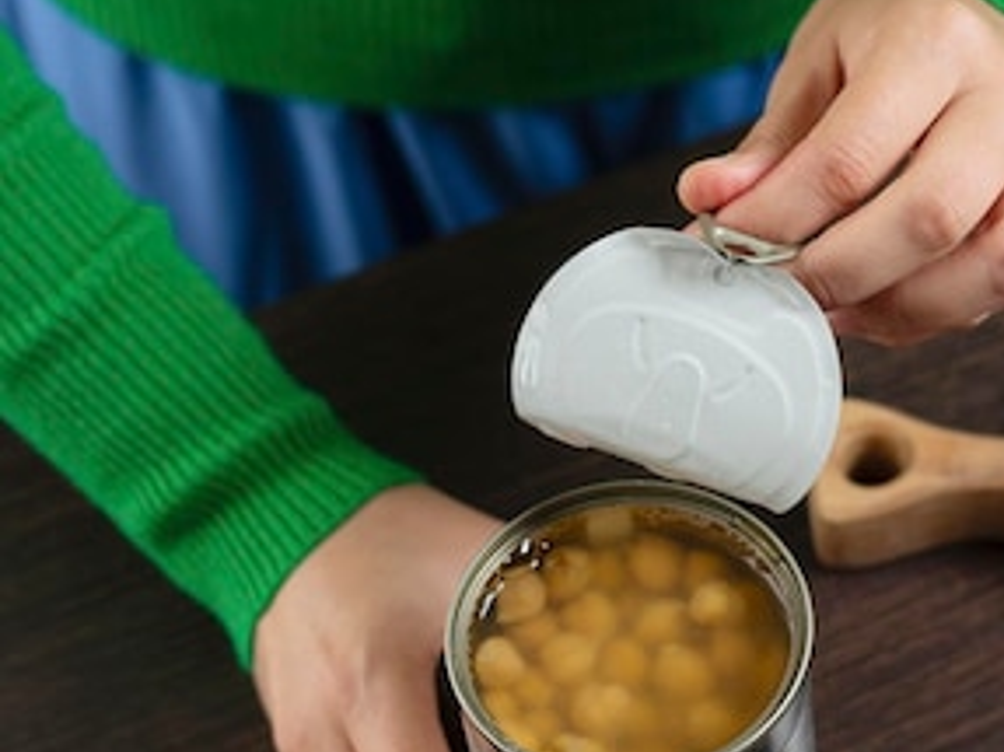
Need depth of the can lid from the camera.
Approximately 68.3 centimetres
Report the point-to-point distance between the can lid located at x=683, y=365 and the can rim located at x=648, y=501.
Approximately 6.3 centimetres
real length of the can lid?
Approximately 6.3 centimetres
